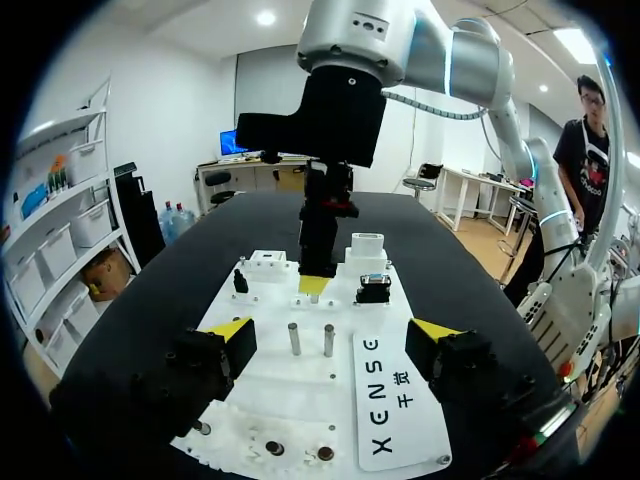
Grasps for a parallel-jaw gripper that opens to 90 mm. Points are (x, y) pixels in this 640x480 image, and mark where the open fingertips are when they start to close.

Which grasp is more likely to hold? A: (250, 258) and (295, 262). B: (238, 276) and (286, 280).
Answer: A

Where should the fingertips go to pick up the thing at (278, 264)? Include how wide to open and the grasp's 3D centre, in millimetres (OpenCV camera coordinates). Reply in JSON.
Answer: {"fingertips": [[248, 264], [291, 267]], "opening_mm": 73, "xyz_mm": [-93, 33, 312]}

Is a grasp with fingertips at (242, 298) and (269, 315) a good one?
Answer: No

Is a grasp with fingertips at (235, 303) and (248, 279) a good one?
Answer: Yes

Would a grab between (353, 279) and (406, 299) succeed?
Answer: No

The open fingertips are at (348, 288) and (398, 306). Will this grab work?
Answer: Yes

